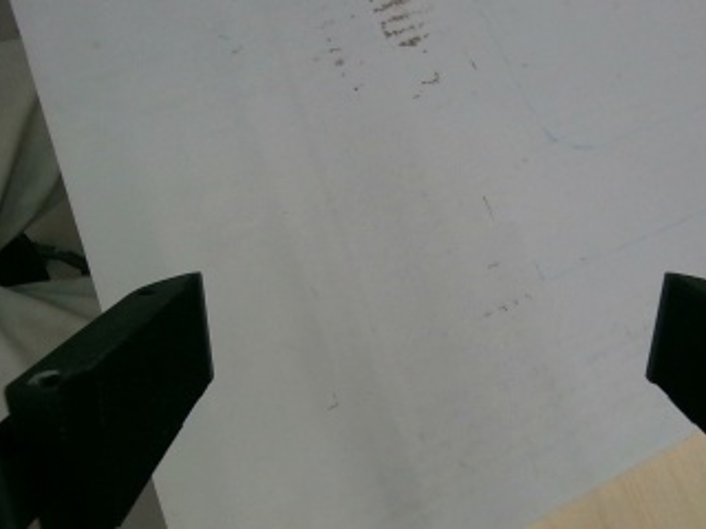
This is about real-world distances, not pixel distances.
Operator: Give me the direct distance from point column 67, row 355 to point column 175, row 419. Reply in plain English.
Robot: Close to 2.3 centimetres.
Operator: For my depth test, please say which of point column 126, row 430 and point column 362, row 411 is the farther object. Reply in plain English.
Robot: It would be point column 362, row 411.
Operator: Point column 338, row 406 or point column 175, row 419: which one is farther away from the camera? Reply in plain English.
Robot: Point column 338, row 406 lies farther out.
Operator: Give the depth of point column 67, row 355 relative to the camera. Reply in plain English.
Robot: Somewhere near 6.7 centimetres.
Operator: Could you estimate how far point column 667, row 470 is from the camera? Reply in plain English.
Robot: Depth: 27.5 centimetres.
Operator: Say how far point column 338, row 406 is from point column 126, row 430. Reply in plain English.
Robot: I get 20.6 centimetres.
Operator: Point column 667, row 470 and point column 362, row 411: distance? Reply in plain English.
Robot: Roughly 18.9 centimetres in a straight line.
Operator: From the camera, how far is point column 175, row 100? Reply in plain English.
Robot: The camera is 30.6 centimetres from point column 175, row 100.
